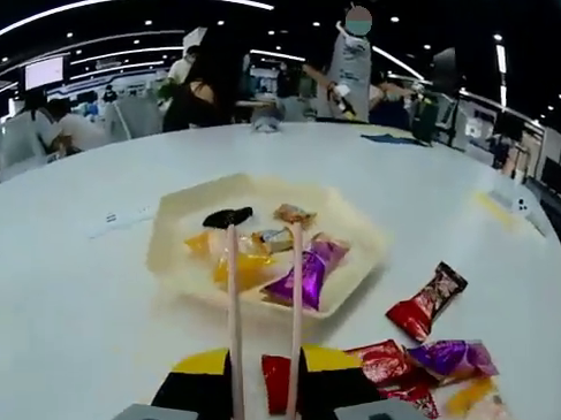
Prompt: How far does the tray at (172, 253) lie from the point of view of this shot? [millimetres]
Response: 180 mm

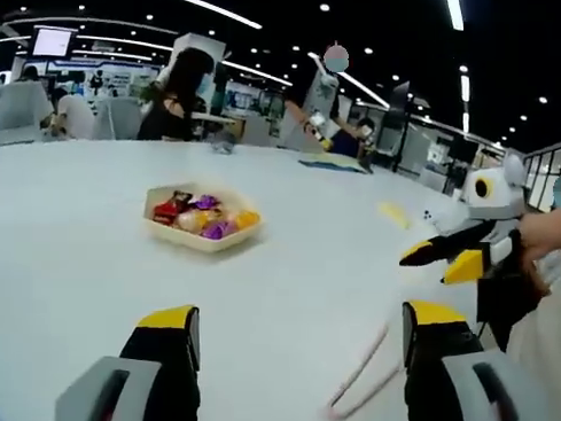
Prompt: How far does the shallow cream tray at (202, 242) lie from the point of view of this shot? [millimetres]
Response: 309 mm

